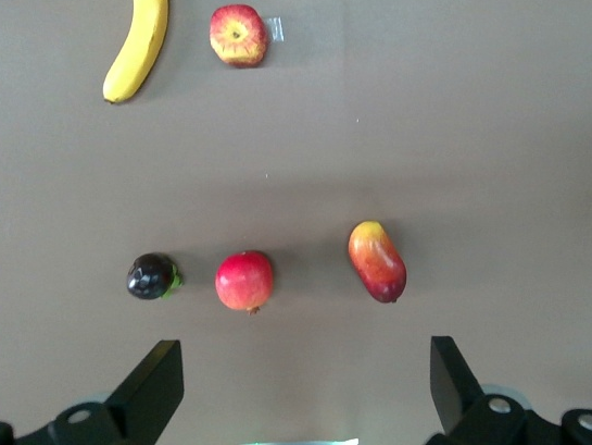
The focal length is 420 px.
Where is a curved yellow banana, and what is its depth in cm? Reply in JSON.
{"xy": [130, 69], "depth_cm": 51.7}
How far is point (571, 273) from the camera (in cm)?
63.1
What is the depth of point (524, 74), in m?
0.562
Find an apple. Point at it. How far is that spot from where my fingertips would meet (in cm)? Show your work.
Where the fingertips would meet: pixel (309, 348), depth ~ 16.4 cm
Apple: pixel (237, 28), depth ~ 48.6 cm
Ahead = object depth - fingertip depth = 48.6 - 16.4 = 32.2 cm
Right of the fingertips ~ -10.4 cm
Down from the fingertips ~ -24.7 cm
Distance = sqrt(ahead**2 + right**2 + down**2) = sqrt(32.2**2 + (-10.4)**2 + (-24.7)**2) = 41.9 cm
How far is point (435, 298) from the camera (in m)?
0.635
